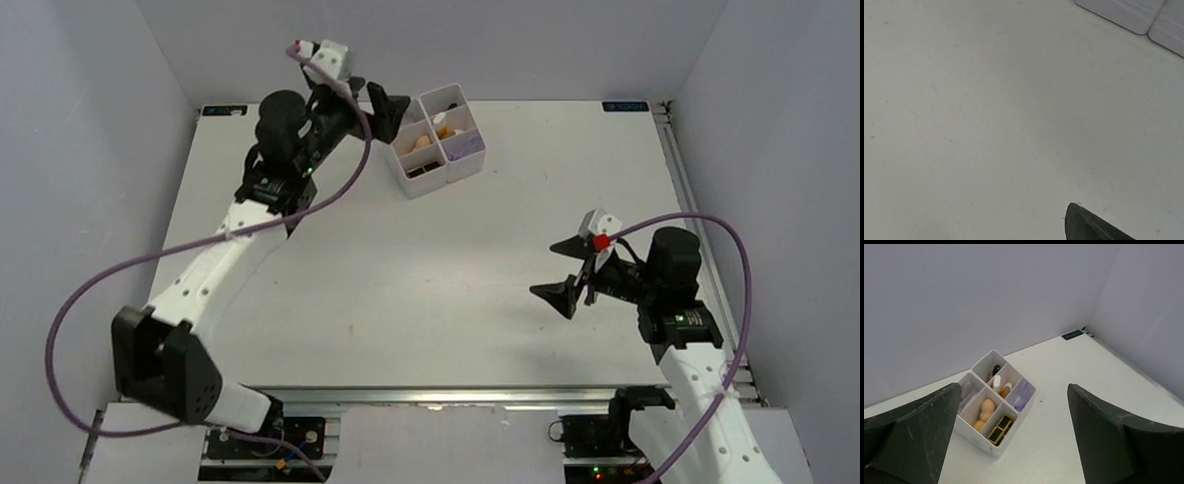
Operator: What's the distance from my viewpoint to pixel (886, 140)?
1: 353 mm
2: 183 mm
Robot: 1
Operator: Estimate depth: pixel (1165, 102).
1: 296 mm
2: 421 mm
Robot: 2
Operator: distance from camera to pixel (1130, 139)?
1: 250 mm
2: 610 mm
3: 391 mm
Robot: 3
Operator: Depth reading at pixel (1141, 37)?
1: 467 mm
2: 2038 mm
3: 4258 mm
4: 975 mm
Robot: 1
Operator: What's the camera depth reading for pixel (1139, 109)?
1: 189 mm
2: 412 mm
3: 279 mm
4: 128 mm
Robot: 2
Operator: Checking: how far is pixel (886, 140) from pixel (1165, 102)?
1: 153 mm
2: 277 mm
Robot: 2
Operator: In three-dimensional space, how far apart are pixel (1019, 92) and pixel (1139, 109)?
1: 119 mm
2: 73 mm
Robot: 1
